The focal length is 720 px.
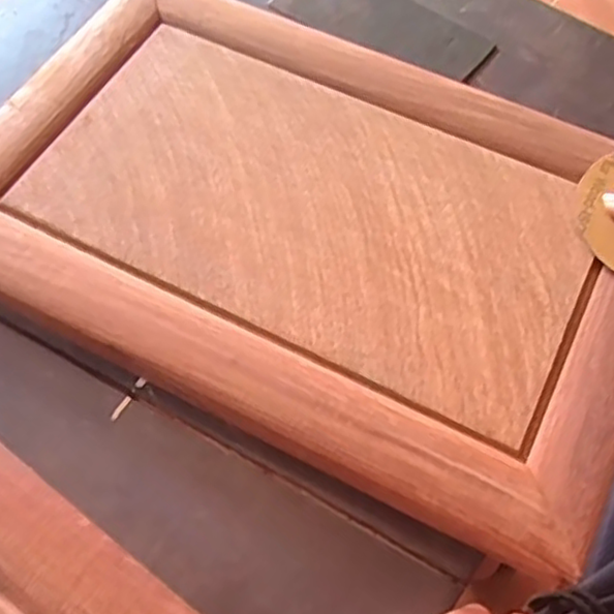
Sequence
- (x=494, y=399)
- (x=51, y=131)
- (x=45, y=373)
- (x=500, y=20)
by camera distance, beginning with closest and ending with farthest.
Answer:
(x=494, y=399) → (x=45, y=373) → (x=51, y=131) → (x=500, y=20)

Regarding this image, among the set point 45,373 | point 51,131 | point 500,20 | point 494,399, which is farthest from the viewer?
point 500,20

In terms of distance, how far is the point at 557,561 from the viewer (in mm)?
294

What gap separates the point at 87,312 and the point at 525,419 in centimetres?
21.2

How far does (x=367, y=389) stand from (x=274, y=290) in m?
0.068

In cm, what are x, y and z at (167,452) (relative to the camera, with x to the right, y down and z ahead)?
(-6.6, 6.9, 34.3)

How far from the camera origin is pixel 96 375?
1.197 feet

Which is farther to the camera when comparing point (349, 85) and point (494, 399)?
point (349, 85)

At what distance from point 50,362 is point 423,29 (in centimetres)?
32.6

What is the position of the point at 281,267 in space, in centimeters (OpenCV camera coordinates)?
(-1.3, -2.0, 36.2)

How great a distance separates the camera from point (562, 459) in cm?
31.1

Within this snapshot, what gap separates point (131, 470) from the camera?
339mm

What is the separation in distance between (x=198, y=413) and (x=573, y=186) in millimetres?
231

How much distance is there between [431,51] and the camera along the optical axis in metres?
0.485

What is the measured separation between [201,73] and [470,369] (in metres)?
0.237

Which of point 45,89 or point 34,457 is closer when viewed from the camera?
point 34,457

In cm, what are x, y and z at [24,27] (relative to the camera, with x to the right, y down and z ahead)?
(-19.0, -18.9, 48.4)

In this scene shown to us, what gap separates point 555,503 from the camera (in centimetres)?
30.3

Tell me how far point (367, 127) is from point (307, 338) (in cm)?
13.7

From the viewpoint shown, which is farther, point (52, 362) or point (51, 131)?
point (51, 131)

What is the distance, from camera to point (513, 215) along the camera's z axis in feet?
1.230

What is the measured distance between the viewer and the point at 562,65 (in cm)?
46.2

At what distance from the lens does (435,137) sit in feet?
1.313
